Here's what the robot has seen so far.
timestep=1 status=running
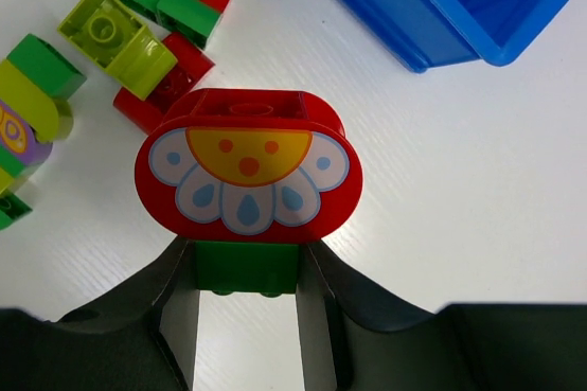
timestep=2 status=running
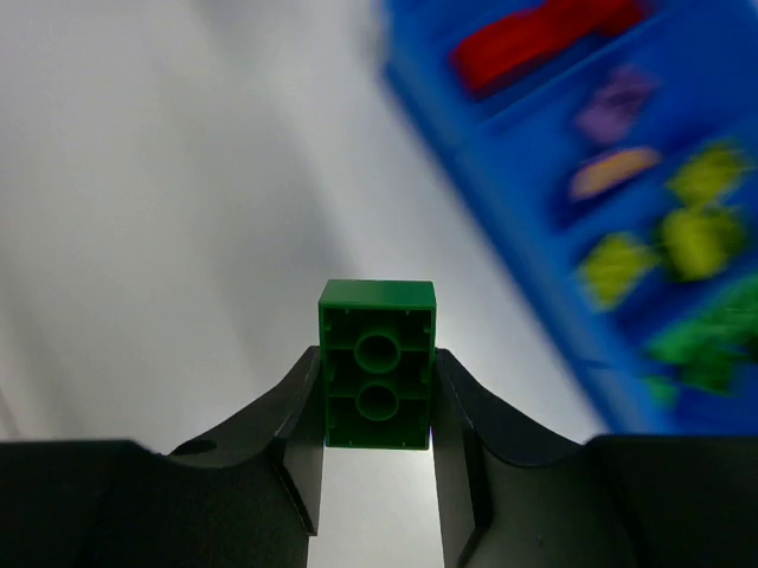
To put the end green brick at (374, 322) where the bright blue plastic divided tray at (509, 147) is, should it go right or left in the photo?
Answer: Right.
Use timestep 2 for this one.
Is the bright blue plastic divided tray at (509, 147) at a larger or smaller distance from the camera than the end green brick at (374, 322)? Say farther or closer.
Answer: Farther.
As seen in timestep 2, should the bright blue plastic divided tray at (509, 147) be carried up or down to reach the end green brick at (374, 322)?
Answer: Down.
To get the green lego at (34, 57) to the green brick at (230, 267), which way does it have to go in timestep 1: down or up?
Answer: Down.
